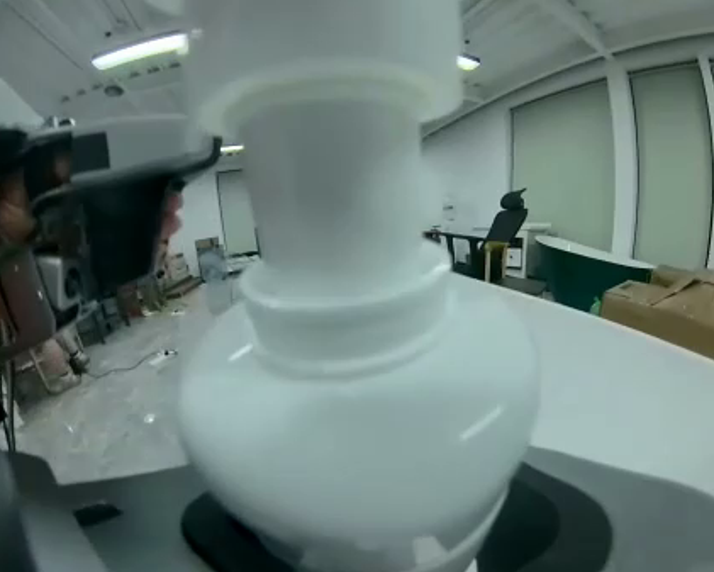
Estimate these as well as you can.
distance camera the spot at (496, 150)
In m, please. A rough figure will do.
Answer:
Somewhere near 3.3 meters.
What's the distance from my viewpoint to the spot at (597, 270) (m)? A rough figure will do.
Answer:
Around 1.6 meters.
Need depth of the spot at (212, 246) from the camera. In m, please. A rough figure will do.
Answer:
6.1 meters, roughly.
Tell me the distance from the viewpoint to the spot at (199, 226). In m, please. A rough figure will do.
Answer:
6.1 meters from the camera.
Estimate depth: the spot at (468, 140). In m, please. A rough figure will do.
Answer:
About 3.8 meters.
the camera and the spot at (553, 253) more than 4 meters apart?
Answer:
no
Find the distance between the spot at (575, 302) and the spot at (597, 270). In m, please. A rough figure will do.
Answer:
About 0.4 meters.
